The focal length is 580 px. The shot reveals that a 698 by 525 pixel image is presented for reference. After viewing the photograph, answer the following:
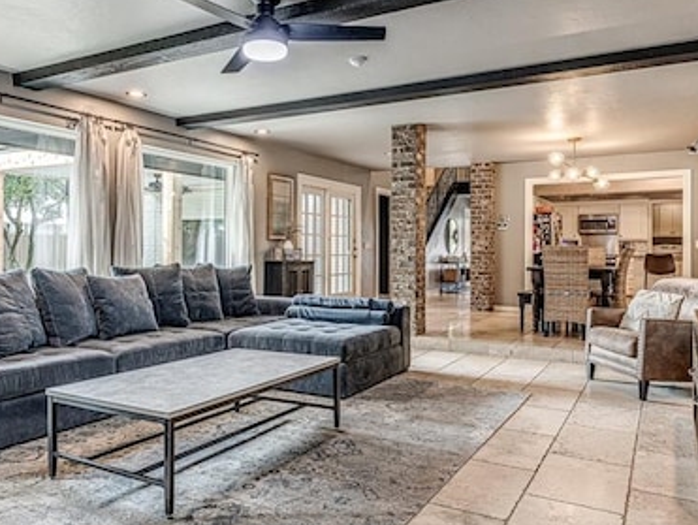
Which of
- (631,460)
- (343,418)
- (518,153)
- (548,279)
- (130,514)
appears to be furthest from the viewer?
(518,153)

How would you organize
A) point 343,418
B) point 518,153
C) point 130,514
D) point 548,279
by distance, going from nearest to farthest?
point 130,514 < point 343,418 < point 548,279 < point 518,153

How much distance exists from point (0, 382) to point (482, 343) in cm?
463

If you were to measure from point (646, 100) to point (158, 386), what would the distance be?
5091 millimetres

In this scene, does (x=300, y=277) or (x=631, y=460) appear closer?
(x=631, y=460)

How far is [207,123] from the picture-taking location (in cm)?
635

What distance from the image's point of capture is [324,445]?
10.7 feet

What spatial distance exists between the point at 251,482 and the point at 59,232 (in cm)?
362

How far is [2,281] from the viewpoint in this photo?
382 centimetres

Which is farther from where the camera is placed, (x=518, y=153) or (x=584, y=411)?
(x=518, y=153)

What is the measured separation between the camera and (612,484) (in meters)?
2.79

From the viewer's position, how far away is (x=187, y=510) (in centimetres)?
240

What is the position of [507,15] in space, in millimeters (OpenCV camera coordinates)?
(957, -1501, 3614)

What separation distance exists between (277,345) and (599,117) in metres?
4.28

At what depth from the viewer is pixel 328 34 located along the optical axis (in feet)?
10.3

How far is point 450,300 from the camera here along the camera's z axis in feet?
37.5

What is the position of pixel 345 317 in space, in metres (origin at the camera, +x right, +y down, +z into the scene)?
(-0.04, 0.48, 5.07)

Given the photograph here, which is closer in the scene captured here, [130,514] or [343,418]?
[130,514]

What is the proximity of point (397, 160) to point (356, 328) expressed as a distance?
2.55 meters

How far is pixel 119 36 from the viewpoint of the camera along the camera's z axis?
3937 millimetres

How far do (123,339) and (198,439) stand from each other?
1.32m

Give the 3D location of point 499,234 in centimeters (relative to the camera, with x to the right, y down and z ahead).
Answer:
(236, -44, 928)

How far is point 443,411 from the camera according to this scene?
13.1ft
